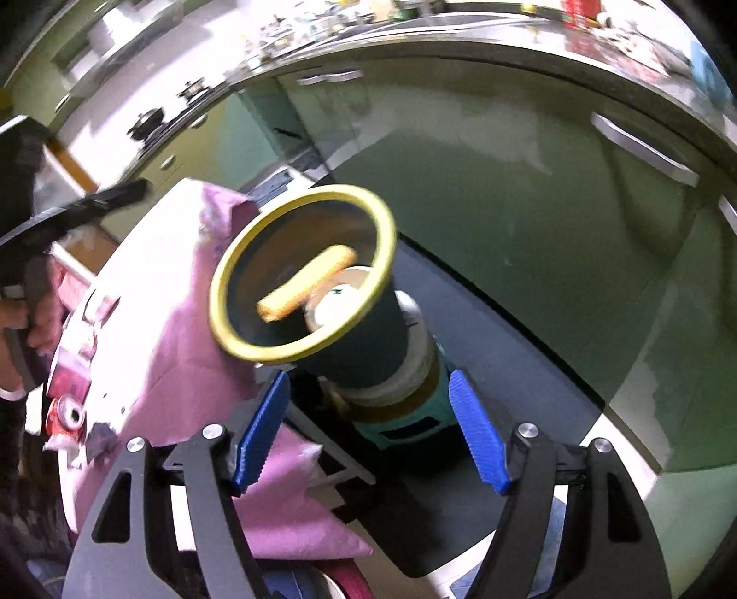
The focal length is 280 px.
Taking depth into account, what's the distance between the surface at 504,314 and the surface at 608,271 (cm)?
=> roughly 51.2 cm
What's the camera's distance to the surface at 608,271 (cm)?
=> roughly 33.6 cm
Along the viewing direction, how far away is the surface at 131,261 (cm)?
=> roughly 39.4 cm
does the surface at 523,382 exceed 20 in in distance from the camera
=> yes
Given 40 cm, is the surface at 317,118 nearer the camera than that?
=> no
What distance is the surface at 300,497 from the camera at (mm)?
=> roughly 220 mm
